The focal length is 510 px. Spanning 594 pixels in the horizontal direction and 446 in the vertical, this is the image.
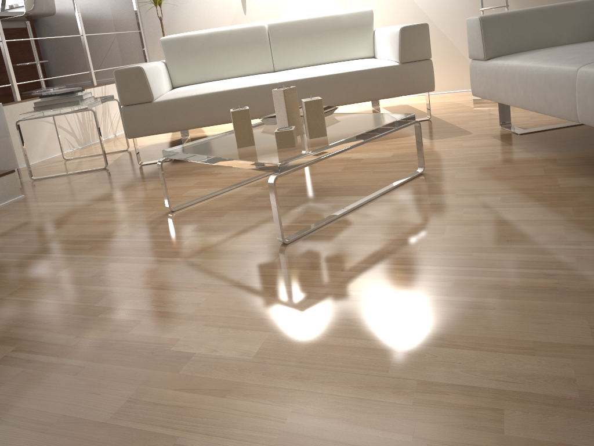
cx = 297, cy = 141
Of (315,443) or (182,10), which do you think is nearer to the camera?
(315,443)

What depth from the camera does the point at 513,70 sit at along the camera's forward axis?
2.08 metres

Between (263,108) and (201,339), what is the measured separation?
1.85 m

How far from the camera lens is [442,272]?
1245mm

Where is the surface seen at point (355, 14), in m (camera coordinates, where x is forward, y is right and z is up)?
(3.45, 0.40, 0.86)

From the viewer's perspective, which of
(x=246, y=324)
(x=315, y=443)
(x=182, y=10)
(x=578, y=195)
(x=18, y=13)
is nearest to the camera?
(x=315, y=443)

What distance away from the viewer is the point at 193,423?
864 millimetres

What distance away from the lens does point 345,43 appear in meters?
3.43

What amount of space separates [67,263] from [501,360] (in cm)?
134

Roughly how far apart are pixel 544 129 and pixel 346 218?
131 centimetres

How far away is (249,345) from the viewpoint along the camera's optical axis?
3.49 ft

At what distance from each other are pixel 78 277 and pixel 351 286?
85cm

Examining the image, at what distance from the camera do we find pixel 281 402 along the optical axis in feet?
2.89

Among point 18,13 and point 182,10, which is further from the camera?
point 18,13

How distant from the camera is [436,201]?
1.72m

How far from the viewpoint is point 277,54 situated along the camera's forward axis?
11.2 feet

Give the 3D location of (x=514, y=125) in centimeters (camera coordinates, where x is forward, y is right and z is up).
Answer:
(263, 113, 9)

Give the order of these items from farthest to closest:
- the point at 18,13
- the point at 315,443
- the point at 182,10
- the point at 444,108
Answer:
the point at 18,13 > the point at 182,10 > the point at 444,108 > the point at 315,443

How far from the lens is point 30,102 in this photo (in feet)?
11.9

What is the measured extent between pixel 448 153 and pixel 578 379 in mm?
1504

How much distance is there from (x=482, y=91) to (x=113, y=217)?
1.76m

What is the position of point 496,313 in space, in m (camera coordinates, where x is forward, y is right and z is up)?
(1.05, 0.41, -0.35)

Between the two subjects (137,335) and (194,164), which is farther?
(194,164)
